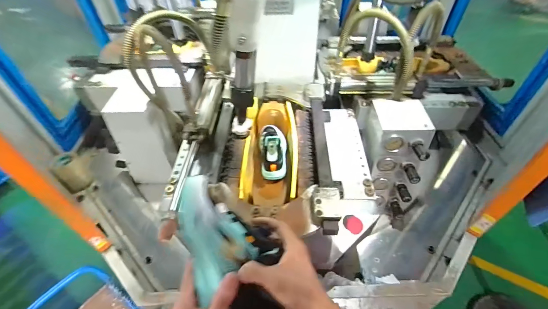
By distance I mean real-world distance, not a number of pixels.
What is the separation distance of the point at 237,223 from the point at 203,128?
435 millimetres

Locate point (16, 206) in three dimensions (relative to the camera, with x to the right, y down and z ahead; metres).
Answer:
(-1.736, 0.351, 1.820)

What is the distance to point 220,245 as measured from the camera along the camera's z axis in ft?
1.20

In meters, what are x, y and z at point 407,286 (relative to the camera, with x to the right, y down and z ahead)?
(0.328, 0.325, 0.666)

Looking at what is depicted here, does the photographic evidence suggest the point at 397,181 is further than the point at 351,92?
No

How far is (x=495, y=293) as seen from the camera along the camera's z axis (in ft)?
4.60

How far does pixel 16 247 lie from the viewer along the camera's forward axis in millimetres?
1660

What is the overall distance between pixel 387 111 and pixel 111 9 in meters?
1.34

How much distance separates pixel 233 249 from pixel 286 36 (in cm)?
78.0

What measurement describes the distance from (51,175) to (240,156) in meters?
0.70

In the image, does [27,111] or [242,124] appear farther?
[27,111]

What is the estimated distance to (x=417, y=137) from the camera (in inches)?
28.58

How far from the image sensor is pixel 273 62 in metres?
0.97

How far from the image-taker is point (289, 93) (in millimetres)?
1031

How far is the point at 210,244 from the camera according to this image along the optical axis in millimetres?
366

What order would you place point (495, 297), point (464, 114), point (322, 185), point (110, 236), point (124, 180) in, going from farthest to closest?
point (495, 297) → point (124, 180) → point (464, 114) → point (110, 236) → point (322, 185)

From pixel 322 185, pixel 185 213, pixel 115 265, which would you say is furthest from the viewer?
pixel 115 265

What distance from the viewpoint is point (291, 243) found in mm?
380

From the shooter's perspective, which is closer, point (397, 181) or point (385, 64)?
point (397, 181)

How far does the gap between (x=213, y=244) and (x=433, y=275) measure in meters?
0.72

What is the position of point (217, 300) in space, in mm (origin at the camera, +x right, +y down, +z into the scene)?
(-69, 177, 327)

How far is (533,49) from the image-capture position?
4.065ft

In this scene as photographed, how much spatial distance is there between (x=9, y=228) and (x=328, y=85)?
7.152 feet
